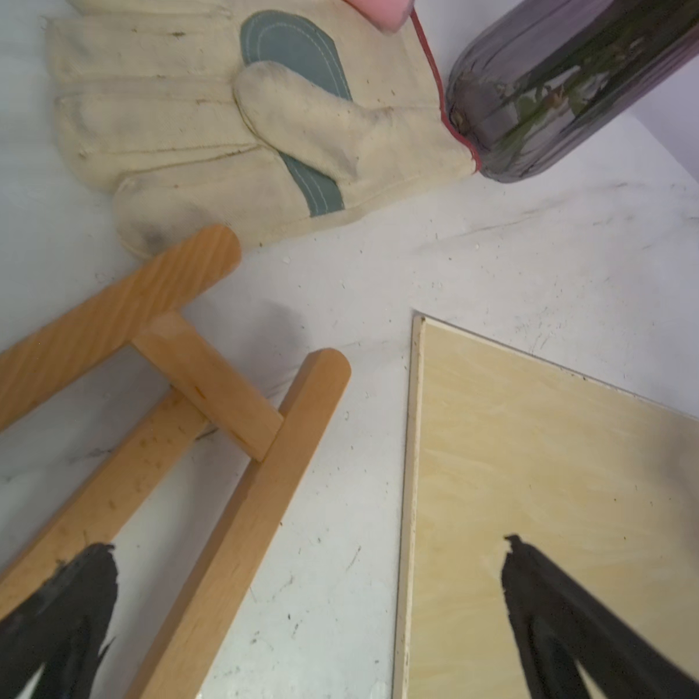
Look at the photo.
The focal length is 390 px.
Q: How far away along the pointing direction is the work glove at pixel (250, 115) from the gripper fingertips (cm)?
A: Estimated 15.6 cm.
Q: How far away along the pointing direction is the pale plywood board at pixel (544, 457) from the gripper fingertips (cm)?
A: Estimated 15.5 cm.
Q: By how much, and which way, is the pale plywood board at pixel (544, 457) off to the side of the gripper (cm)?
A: It's 16.4 cm right.
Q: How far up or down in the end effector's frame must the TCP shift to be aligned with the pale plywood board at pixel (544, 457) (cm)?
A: Move 10.7 cm down.
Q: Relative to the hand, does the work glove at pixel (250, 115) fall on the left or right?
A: Left!
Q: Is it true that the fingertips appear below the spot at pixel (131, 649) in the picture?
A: No.
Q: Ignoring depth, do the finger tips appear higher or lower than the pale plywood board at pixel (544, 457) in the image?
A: In the image, the finger tips appear lower than the pale plywood board at pixel (544, 457).
